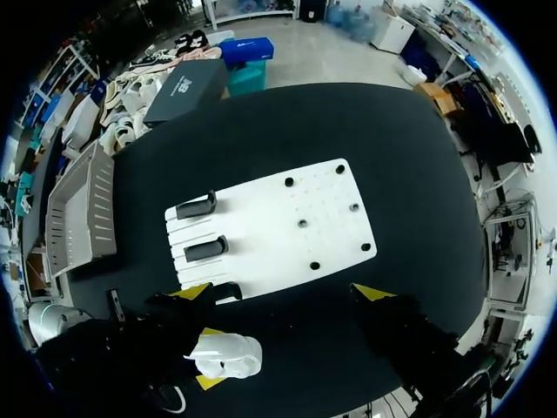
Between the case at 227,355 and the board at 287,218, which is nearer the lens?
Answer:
the case
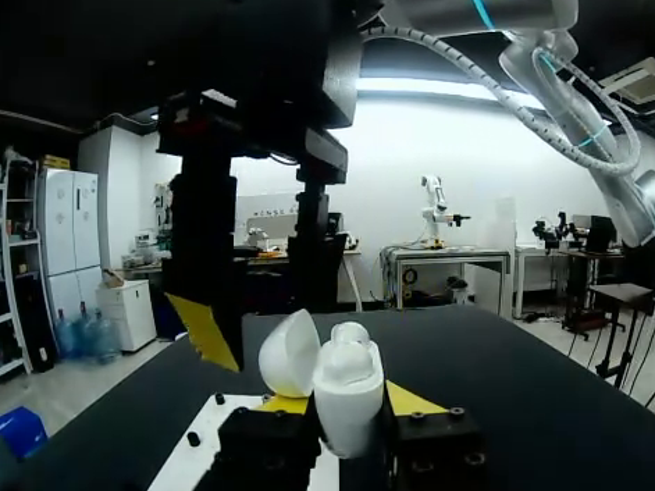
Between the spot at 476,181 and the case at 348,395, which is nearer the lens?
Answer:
the case at 348,395
